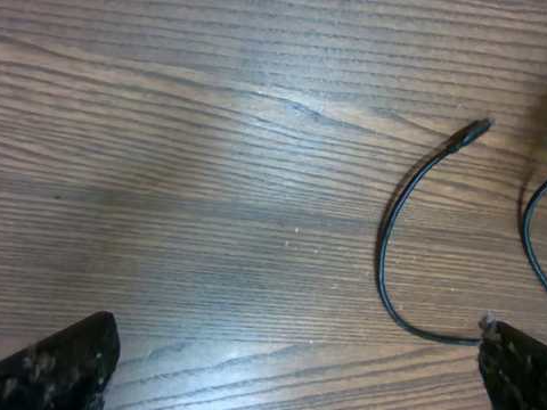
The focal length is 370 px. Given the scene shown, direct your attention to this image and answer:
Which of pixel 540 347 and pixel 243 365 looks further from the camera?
pixel 243 365

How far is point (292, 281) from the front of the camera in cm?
24.8

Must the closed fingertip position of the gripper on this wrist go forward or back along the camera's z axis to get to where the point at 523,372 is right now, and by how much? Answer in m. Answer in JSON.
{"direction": "back", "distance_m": 0.021}

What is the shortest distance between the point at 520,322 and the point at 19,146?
36.7cm

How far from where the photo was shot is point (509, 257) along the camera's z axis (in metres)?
0.270

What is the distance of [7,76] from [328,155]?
0.599ft

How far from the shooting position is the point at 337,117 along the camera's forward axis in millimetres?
235

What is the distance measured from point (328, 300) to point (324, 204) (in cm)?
6.7

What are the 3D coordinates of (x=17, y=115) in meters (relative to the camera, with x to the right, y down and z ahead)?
(-0.137, -0.048, 0.211)

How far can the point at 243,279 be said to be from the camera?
9.55 inches

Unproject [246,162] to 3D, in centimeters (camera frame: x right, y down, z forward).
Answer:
(-1.6, -2.6, 23.1)

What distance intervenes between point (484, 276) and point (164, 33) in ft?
0.902

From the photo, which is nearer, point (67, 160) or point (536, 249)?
point (67, 160)

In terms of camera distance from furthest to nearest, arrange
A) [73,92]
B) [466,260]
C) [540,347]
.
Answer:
1. [466,260]
2. [73,92]
3. [540,347]

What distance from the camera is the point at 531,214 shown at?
267 millimetres

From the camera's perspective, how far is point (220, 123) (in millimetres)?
226

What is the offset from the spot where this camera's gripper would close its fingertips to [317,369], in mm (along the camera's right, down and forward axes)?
(24, 83, 166)

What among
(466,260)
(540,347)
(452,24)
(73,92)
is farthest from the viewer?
(466,260)

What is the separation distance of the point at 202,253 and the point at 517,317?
0.827 feet

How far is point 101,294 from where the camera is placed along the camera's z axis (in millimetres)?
232

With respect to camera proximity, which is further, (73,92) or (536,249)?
(536,249)

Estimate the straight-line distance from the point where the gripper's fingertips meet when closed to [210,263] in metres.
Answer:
0.151

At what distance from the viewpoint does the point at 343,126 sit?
0.236 m

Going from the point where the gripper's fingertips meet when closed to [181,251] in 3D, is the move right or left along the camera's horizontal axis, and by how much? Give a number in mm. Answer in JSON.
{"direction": "left", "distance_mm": 63}

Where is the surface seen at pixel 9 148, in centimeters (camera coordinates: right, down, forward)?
(-14.3, -3.1, 21.3)

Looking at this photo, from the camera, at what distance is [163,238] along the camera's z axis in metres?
0.232

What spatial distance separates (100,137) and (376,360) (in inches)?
9.31
